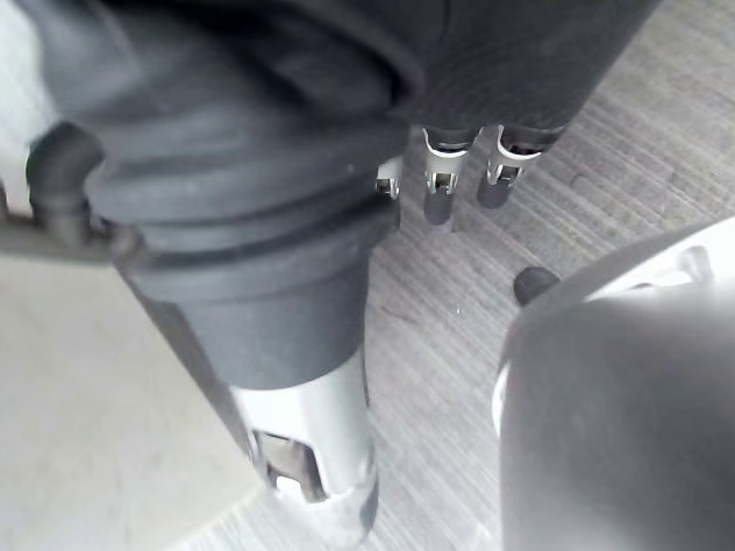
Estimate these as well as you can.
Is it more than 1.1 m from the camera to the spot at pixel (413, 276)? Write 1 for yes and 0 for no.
0
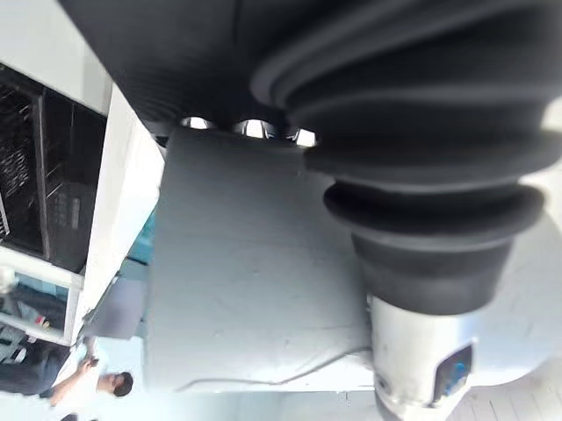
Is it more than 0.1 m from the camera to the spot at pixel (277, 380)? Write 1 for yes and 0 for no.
0
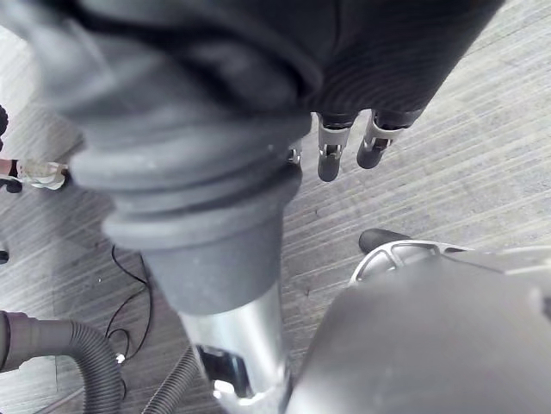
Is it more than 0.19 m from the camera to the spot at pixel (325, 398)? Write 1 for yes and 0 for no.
0
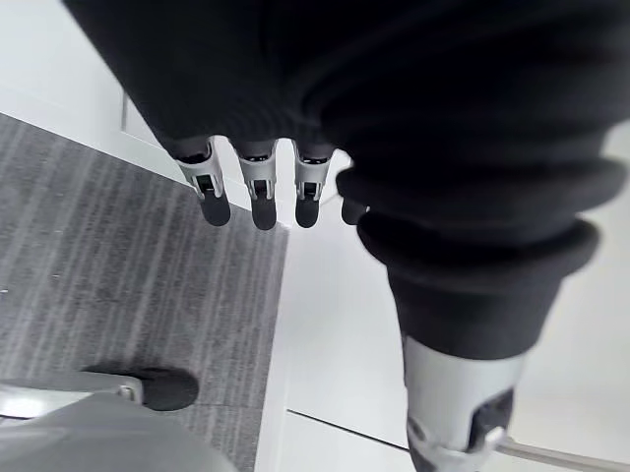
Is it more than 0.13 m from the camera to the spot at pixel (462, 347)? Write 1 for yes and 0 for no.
0
